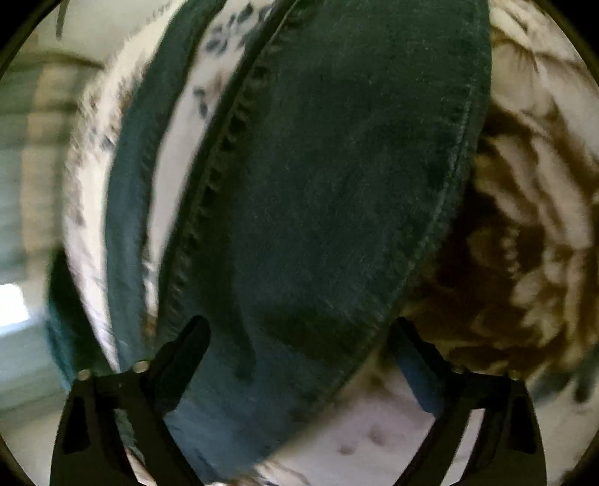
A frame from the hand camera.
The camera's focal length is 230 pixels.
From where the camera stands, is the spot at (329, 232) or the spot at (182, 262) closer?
The spot at (329, 232).
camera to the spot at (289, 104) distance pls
3.7 inches.
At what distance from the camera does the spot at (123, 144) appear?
6.2 inches.
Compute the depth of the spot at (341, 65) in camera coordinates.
3.0 inches.
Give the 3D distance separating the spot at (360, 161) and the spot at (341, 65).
1.9 inches.
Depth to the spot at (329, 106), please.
3.4 inches.
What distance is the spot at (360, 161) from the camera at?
3.3 inches.
